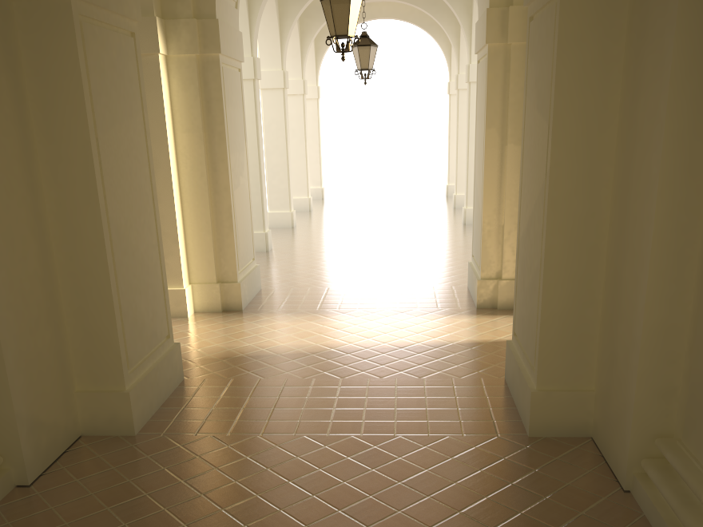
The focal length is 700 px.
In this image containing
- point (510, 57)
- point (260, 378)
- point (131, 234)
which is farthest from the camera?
point (510, 57)

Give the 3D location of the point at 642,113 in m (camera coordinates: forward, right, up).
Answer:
(4.90, 1.96, 0.99)

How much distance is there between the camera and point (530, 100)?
6.47 meters

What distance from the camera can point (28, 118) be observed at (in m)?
5.70

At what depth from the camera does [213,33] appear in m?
9.91

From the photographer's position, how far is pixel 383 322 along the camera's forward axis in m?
9.67

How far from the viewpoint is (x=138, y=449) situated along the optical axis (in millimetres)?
5878

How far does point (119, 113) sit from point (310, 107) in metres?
20.6

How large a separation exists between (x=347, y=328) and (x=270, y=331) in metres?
1.04

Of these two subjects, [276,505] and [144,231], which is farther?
[144,231]

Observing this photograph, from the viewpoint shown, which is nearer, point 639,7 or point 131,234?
point 639,7

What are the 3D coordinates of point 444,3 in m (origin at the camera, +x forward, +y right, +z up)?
(21.93, 2.75, 7.57)

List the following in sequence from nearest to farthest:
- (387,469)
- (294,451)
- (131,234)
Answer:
(387,469) < (294,451) < (131,234)

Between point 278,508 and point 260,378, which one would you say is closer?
point 278,508

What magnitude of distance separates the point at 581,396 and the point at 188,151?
6622mm

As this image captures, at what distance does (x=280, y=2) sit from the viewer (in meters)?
18.5

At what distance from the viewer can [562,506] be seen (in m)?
4.77

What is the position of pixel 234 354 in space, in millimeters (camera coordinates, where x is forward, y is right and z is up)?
(8474, -1429, -1105)

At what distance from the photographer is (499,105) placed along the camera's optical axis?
9847 mm

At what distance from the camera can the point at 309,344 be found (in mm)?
8777

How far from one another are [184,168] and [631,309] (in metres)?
7.01

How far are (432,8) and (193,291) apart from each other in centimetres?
1471

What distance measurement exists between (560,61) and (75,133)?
3.77 meters
